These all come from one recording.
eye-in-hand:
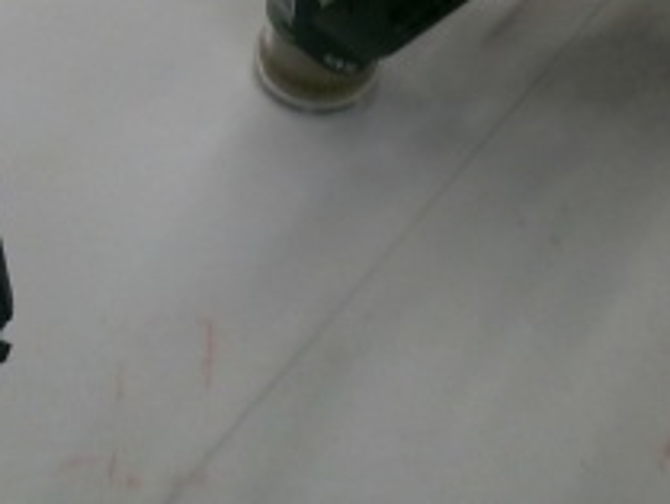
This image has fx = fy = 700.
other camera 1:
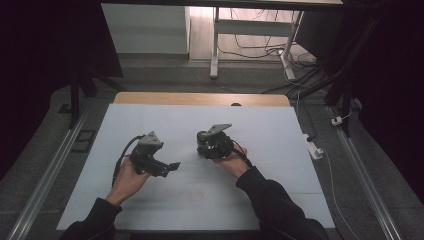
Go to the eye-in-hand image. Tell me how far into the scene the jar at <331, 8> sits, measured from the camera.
18.3 cm

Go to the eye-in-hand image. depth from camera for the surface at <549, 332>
20.1 cm

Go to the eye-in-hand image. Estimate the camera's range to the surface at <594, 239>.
21.8 cm

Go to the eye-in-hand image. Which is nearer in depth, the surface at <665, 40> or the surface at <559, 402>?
the surface at <559, 402>

